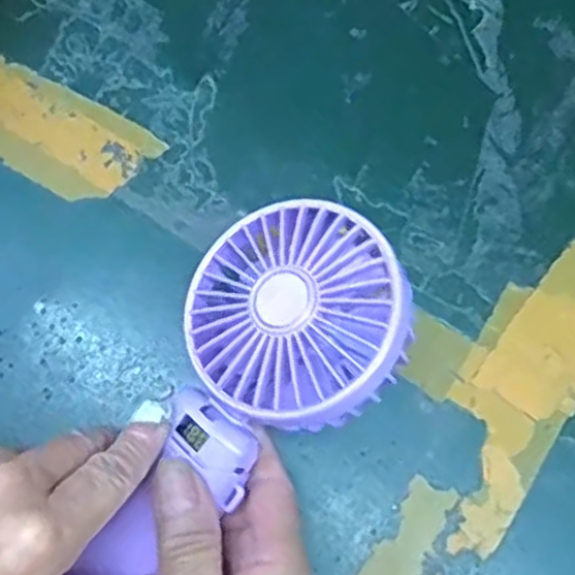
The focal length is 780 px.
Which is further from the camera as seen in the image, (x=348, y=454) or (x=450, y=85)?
(x=450, y=85)

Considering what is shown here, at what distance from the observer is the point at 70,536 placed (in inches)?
9.53

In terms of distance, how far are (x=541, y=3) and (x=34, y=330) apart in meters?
0.302

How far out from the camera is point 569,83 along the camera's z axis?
39.7cm

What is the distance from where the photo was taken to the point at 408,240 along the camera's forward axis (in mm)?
372

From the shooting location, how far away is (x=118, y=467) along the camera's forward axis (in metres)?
0.272

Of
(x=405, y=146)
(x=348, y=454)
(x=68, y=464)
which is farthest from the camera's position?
(x=405, y=146)

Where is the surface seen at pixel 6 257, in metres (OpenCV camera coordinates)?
(-0.133, -0.014, 0.360)

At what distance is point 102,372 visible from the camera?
0.349 meters

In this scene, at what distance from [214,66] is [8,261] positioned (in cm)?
13.9

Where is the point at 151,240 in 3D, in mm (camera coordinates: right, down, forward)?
(-65, -23, 364)

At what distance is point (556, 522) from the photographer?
1.144 feet

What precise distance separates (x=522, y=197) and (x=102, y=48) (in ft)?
0.723

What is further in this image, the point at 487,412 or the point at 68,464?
the point at 487,412

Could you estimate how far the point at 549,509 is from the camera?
1.148 ft

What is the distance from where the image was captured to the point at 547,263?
0.374 metres

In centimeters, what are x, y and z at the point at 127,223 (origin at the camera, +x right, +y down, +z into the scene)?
(-7.7, -3.1, 36.6)

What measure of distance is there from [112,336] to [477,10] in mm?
247

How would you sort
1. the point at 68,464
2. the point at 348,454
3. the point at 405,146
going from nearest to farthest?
1. the point at 68,464
2. the point at 348,454
3. the point at 405,146

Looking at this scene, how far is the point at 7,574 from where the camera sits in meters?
0.230

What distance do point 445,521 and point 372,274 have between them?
0.125m

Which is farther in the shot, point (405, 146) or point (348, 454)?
point (405, 146)

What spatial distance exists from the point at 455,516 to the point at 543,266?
0.121 m
